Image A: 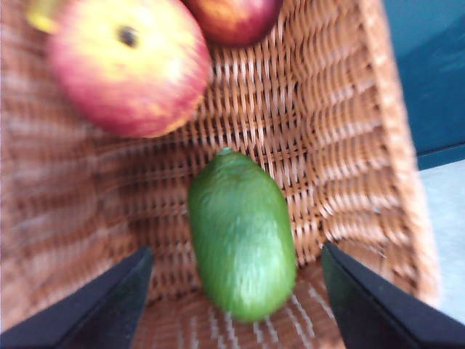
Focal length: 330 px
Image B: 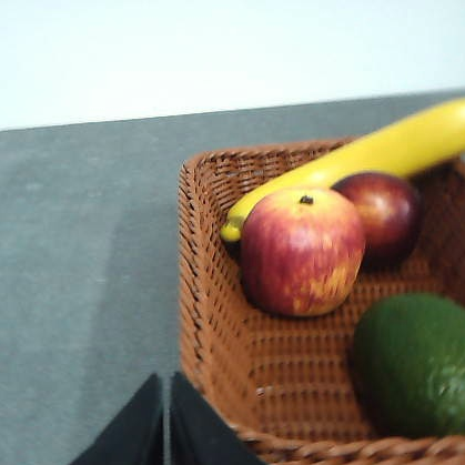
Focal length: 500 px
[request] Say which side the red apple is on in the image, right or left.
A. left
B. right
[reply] B
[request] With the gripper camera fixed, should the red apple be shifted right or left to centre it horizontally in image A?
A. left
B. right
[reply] B
